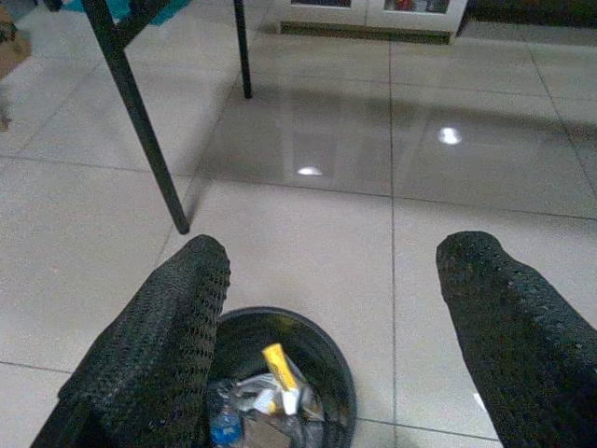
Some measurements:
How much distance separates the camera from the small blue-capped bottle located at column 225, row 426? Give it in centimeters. 58.1 cm
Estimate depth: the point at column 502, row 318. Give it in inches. 2.9 in
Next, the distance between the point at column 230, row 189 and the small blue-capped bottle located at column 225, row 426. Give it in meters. 0.566 m
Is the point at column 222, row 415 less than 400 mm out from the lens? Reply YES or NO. NO
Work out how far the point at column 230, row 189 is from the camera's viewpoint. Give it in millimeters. 974 mm
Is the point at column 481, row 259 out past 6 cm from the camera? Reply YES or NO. YES
